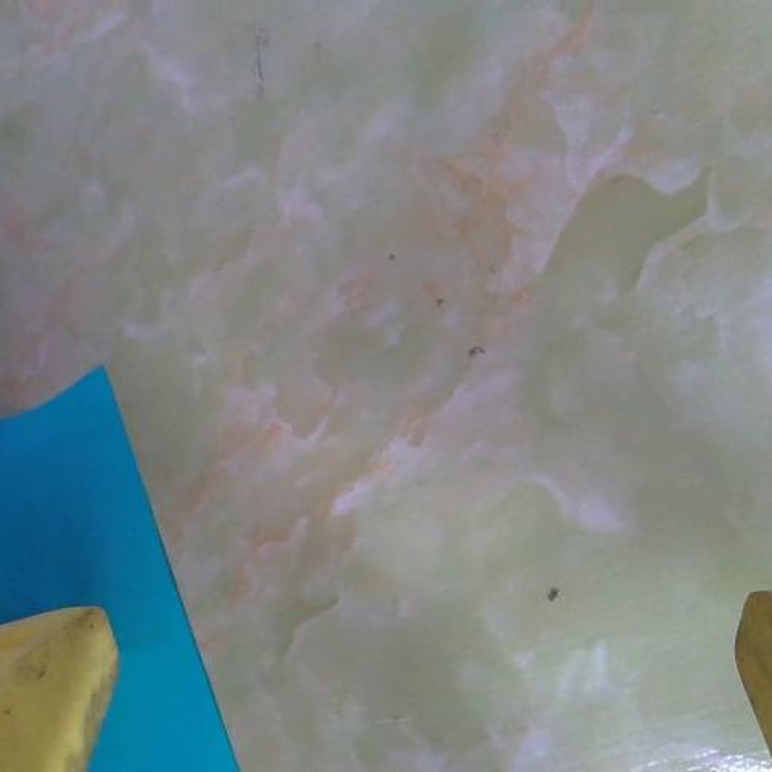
Query: how much left or right till im lined up with the blue paper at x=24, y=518
Result: 15.9cm left
Query: Estimate depth: the blue paper.
Result: 25.1cm
